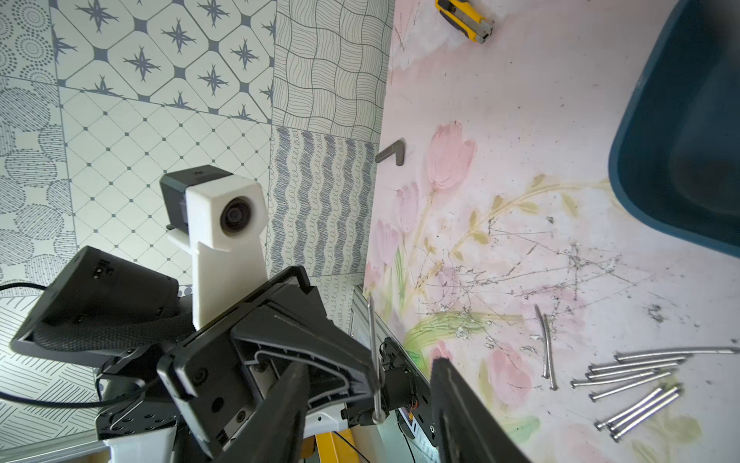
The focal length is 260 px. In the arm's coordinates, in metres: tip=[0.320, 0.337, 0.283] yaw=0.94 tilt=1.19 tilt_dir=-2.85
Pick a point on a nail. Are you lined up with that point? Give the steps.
Nail: at (594, 397)
Where the gripper would land if lowered vertically: (660, 314)
Offset right in the picture ~ -0.053 m
Offset up in the picture ~ -0.082 m
Picture right, in the arm's axes = (cos(yaw), sin(yaw)) = (cos(0.94), sin(0.94)) = (0.590, 0.808)
Picture up, in the arm's axes = (-sin(yaw), cos(yaw)) = (-0.808, 0.590)
Move = offset right * picture right + offset up * picture up = -0.053 * (0.590, 0.808) + (-0.082) * (-0.808, 0.590) = (0.035, -0.091) m
Goal = tip + move = (0.320, 0.337) + (0.035, -0.091) = (0.355, 0.246) m
Distance to move = sqrt(0.035**2 + (-0.091)**2) = 0.097 m
Lined up (within 0.02 m)? 0.097 >= 0.02, so no
